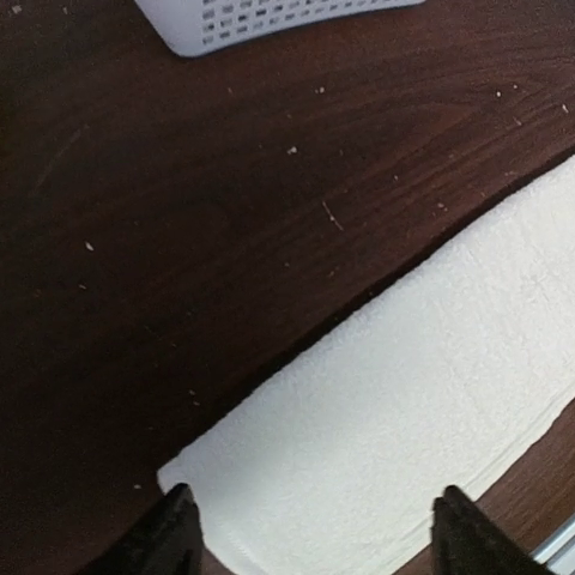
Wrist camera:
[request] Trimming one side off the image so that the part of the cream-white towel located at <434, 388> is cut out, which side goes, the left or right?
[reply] Right
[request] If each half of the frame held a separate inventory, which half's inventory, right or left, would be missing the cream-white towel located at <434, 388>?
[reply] Left
